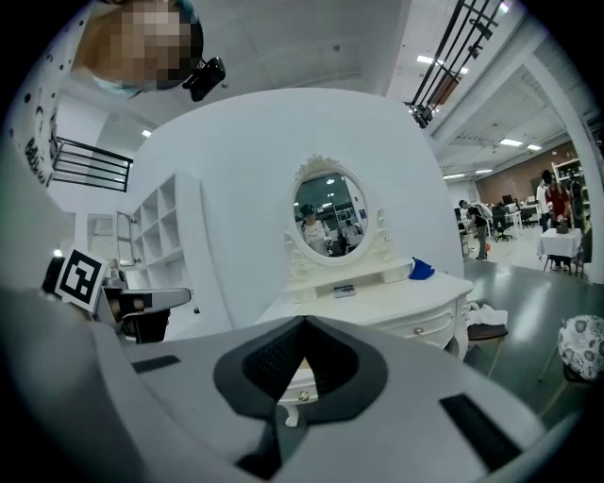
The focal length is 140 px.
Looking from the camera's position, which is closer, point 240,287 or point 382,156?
point 382,156

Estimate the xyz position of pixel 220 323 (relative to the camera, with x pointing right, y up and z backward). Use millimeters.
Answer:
(-657, -614, -941)

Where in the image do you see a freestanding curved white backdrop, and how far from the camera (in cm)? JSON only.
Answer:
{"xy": [237, 190], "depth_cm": 97.8}

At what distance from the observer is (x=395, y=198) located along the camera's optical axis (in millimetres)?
772

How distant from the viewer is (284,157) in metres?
0.896

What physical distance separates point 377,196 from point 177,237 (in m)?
1.582

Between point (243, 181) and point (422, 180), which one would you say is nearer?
point (422, 180)

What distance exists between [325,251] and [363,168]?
0.587 m

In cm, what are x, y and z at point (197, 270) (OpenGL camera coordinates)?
(-77.6, -18.6, -89.0)

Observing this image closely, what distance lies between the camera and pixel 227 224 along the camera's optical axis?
3.292 ft

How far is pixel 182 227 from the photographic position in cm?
83.6

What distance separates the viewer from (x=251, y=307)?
3.247 ft

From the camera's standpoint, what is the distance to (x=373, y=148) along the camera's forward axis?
785mm

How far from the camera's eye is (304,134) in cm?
86.5

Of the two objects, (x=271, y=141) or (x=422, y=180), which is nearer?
(x=422, y=180)

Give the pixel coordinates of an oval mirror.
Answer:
[329,227]

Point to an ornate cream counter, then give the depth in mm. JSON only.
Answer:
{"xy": [382, 307], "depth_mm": 497}

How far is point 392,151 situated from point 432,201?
1.398ft

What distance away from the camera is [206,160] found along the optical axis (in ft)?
3.410

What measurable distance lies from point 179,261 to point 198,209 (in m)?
0.513
